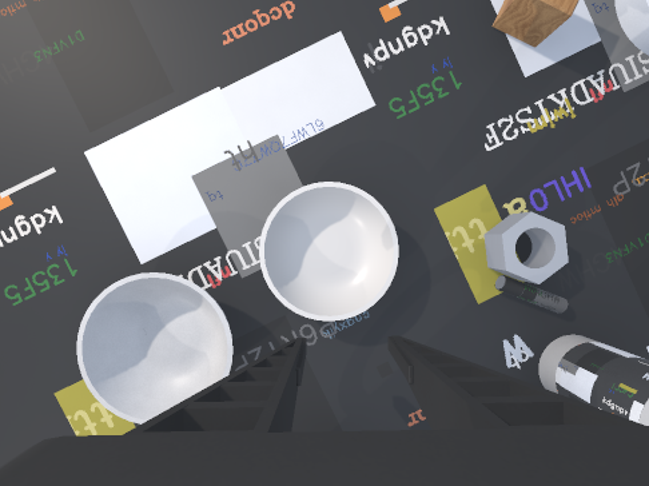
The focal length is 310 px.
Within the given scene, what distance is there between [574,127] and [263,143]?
206mm

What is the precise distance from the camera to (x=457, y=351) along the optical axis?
8.31 inches

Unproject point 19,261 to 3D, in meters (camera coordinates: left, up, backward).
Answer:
(0.201, -0.012, -0.202)

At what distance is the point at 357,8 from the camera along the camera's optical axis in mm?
205

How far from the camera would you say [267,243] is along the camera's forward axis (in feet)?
0.612

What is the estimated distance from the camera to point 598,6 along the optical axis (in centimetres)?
21.0

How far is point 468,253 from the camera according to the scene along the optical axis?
210 mm

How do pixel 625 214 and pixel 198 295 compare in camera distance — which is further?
pixel 625 214

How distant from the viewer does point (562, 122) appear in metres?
0.210

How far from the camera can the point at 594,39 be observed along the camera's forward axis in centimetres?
21.0

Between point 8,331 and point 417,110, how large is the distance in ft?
1.007

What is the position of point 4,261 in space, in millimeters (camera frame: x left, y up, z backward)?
(210, -12, -202)

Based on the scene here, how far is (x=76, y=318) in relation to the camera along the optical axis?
204mm

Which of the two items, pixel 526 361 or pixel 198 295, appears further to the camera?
pixel 526 361

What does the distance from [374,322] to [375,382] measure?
1.62 inches

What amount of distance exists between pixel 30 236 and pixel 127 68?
0.127 meters
